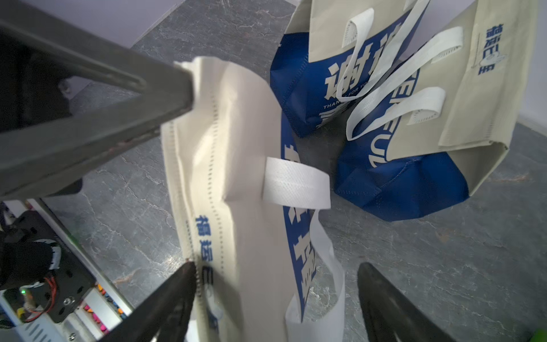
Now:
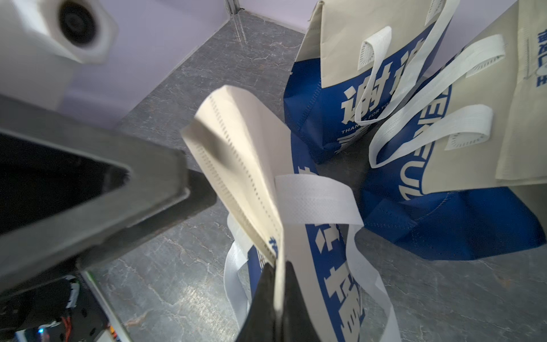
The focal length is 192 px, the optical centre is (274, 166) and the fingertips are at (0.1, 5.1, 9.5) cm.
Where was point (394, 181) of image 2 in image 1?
[365, 151]
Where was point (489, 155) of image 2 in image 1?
[437, 128]
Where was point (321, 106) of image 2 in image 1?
[306, 81]
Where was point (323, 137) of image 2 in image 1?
[306, 111]
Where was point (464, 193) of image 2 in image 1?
[419, 161]
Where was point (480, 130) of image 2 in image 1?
[434, 108]
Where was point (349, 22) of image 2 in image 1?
[337, 1]
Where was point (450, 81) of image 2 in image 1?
[418, 65]
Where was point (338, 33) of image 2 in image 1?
[327, 9]
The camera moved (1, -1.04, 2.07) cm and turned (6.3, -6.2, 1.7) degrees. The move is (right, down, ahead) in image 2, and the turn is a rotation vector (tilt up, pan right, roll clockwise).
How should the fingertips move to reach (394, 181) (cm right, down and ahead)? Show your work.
Same point in image 1: (365, 151)
Lens distortion: small, but non-square pixels can throw off triangulation
Depth: about 20.8 cm
Right of the camera = (x - centre x) * depth / focal length = (394 - 274) * 20.8 / 192 = 13.0 cm
Down from the camera = (y - centre y) * depth / focal length = (181 - 166) * 20.8 / 192 = 1.6 cm
From the fingertips = (right, down, depth) - fingertips = (13.0, 1.6, 20.8) - (0.1, 5.1, 9.5) = (12.9, -3.5, 11.3) cm
Would the fingertips close on that exact spot? no
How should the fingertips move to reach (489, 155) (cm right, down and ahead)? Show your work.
Same point in image 1: (437, 128)
Lens distortion: small
Corrected for the turn = (437, 128) rotated by (-6.3, 6.2, -1.7) degrees = (472, 141)
Parallax in x = 472 - 489 = -17 px
Pixels from centre = 472 - 274 = 198 px
Depth = (focal length * move right - pixels from centre * move ahead) / parallax = (192 * 1 - 198 * 2.07) / (-17) = (192 - 409.86) / (-17) = -217.86 / (-17) = 12.8 cm
Right of the camera = (x - centre x) * depth / focal length = (489 - 274) * 12.8 / 192 = 14.3 cm
Down from the camera = (y - centre y) * depth / focal length = (155 - 166) * 12.8 / 192 = -0.7 cm
From the fingertips = (right, down, depth) - fingertips = (14.3, -0.7, 12.8) - (0.1, 5.1, 9.5) = (14.2, -5.8, 3.3) cm
Would the fingertips close on that exact spot? no
